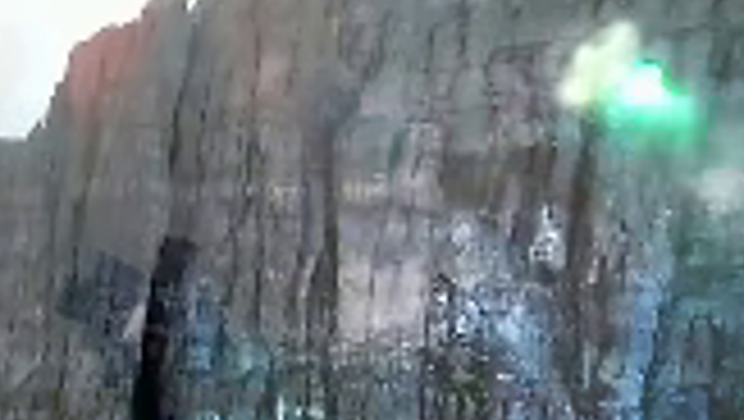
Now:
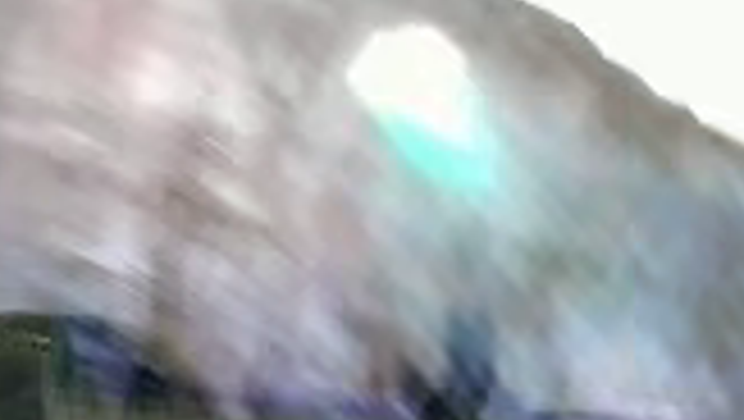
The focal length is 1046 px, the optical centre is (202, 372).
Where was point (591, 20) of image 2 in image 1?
out of view
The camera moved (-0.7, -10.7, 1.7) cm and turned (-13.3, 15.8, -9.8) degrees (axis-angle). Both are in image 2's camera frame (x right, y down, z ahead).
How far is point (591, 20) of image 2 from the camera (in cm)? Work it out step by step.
In image 1: out of view, so can't triangulate
Depth by eye ≈ 51.9 cm
